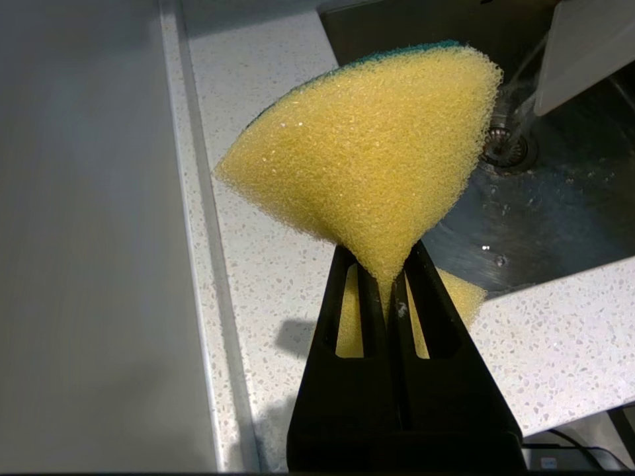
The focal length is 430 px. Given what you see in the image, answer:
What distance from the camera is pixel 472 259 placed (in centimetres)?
57.0

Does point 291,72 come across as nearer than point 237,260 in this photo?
No

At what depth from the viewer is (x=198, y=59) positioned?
489mm

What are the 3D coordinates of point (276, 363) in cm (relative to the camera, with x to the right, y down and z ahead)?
(-3.0, 9.4, 32.4)

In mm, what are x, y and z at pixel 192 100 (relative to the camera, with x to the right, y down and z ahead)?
(-120, -134, 429)

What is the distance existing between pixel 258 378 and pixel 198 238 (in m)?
0.114

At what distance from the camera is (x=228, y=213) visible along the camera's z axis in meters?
0.386

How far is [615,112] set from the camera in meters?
0.660

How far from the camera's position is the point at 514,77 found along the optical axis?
0.677 meters

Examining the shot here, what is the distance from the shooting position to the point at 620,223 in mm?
572

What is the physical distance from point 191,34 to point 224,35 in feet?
0.134

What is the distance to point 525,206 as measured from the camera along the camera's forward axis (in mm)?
609

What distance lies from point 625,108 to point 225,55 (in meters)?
0.623

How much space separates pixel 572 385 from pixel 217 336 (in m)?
0.252

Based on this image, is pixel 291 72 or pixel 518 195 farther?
pixel 518 195

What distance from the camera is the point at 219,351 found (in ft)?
0.950

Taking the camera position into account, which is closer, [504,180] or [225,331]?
[225,331]
